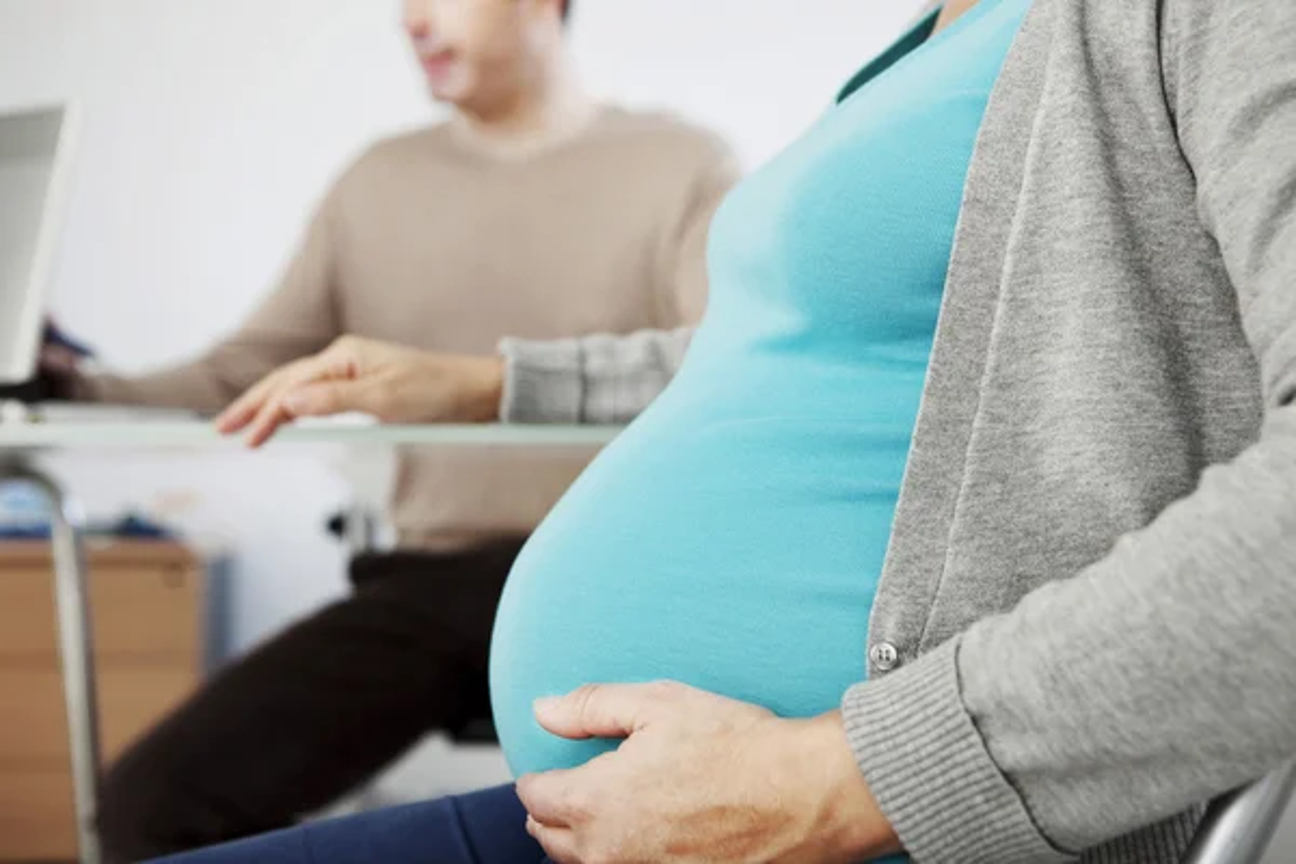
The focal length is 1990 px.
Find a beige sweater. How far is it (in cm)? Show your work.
Position in the image: (478, 284)
Endpoints: (102, 400), (731, 160)
Size in pixels = √((731 - 102)² + (400 - 160)²) = 673 px
Real size ≈ 68.0 cm
Depth = focal length · real size / size in pixels = 1990 · 68.0 / 673 = 201.1 cm
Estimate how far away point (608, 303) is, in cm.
195.6
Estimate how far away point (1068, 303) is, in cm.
82.5
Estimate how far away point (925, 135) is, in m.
0.878
